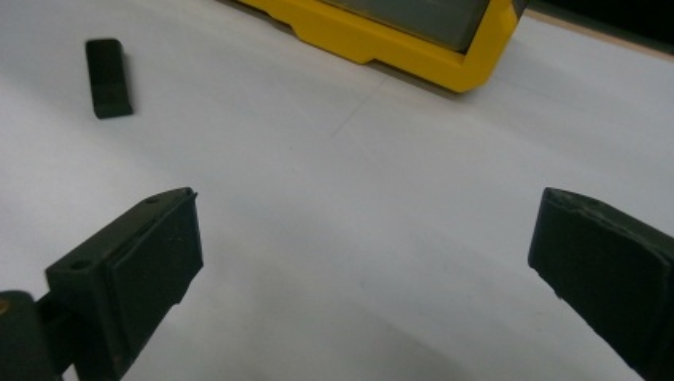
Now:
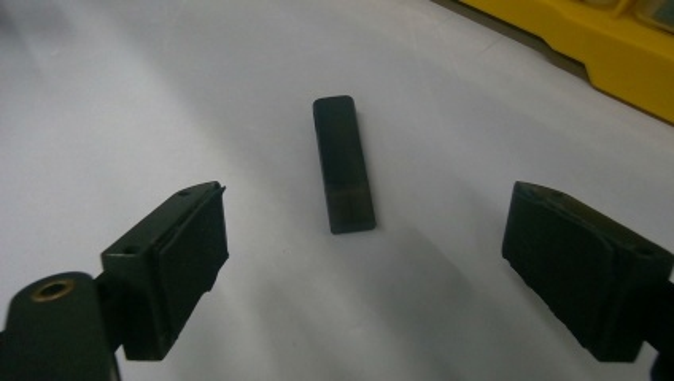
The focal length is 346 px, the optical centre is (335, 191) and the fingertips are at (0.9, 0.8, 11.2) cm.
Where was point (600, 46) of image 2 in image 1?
[296, 12]
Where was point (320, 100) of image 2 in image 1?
[91, 42]
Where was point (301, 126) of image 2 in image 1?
[75, 61]
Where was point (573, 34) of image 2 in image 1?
[278, 5]
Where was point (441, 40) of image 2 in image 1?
[200, 15]
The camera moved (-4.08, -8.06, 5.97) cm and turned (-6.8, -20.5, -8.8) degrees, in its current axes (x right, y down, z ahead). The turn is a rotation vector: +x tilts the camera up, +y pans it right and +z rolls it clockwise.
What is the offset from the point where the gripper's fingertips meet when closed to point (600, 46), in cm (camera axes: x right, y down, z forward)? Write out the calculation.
Same point in image 1: (296, 12)
Lens distortion: small
With the camera's turn undone = (296, 12) rotated by (6.8, 20.5, 8.8) degrees = (458, -47)
Shift in x = 458 - 600 = -142 px
Pixels from centre = 458 - 335 = 123 px
Depth = (focal length × move right - pixels from centre × move ahead) / shift = (346 × (-4.08) - 123 × 5.97) / (-142) = (-1411.68 - 734.31) / (-142) = -2145.99 / (-142) = 15.1 cm
Right of the camera ≈ 11.7 cm
Down from the camera ≈ -6.4 cm
From the fingertips = (right, down, depth) - fingertips = (11.7, -6.4, 15.1) - (0.9, 0.8, 11.2) = (10.8, -7.2, 3.9) cm
If I closed now, would that point be between the fingertips? no
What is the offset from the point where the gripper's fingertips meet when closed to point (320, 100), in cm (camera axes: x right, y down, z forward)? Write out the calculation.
Same point in image 1: (91, 42)
Lens distortion: small
With the camera's turn undone = (91, 42) rotated by (6.8, 20.5, 8.8) degrees = (260, -6)
Shift in y = -6 - 100 = -106 px
Pixels from centre = -6 - 191 = -197 px
Depth = (focal length × move down - pixels from centre × move ahead) / shift = (346 × (-8.06) - (-197) × 5.97) / (-106) = (-2788.76 - (-1176.09)) / (-106) = -1612.67 / (-106) = 15.2 cm
Right of the camera = (x - centre x) × depth / focal length = (320 - 335) × 15.2 / 346 = -0.7 cm
Down from the camera = (y - centre y) × depth / focal length = (100 - 191) × 15.2 / 346 = -4.0 cm
From the fingertips = (right, down, depth) - fingertips = (-0.7, -4.0, 15.2) - (0.9, 0.8, 11.2) = (-1.6, -4.8, 4.0) cm
If I closed now, would that point be between the fingertips? no
